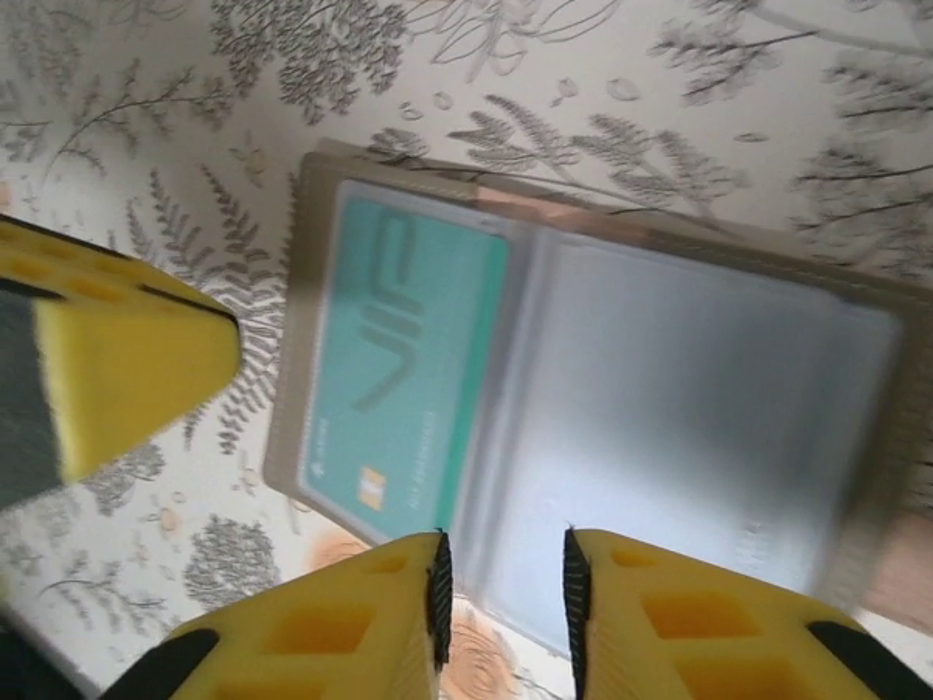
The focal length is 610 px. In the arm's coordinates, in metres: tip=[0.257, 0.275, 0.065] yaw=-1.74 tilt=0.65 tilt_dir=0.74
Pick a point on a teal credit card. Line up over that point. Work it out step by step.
Teal credit card: at (412, 304)
Going straight down, the gripper lands at: (612, 480)
Error right in the image ~ -0.052 m
Error up in the image ~ 0.039 m
Image right, in the arm's axes = (cos(yaw), sin(yaw)) = (cos(-1.74), sin(-1.74)) = (-0.168, -0.986)
Image up, in the arm's axes = (-sin(yaw), cos(yaw)) = (0.986, -0.168)
Move = error right * image right + error up * image up = -0.052 * (-0.168, -0.986) + 0.039 * (0.986, -0.168) = (0.047, 0.045) m
Goal = tip + move = (0.257, 0.275) + (0.047, 0.045) = (0.304, 0.320) m
Distance to move = sqrt(0.047**2 + 0.045**2) = 0.065 m
Lined up already (within 0.02 m)? 0.065 >= 0.02, so no
